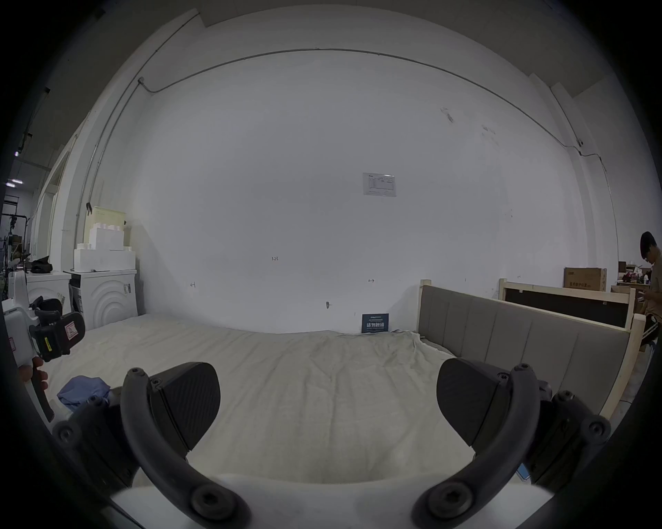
What's the z-distance of the spot at (372,231) from the camera?
Answer:
4.0 feet
The spot at (417,215) is further than the spot at (381,417) by how much?
Answer:
2.6 feet
How much distance separates the camera from the spot at (435,268)?
Answer:
4.0 feet
What's the z-distance of the spot at (173,156) from the camera?
Answer:
3.8 feet
